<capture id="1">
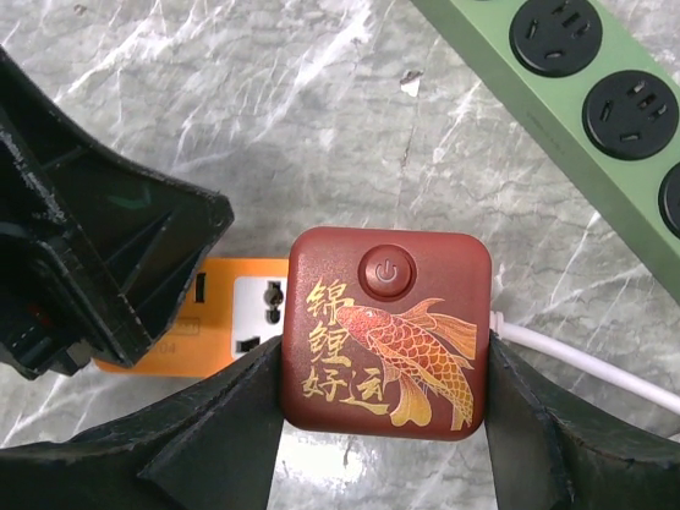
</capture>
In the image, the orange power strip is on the left.
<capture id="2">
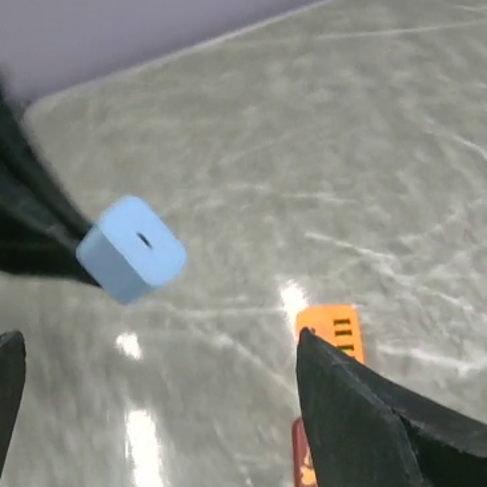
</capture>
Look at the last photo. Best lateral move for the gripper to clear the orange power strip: left.
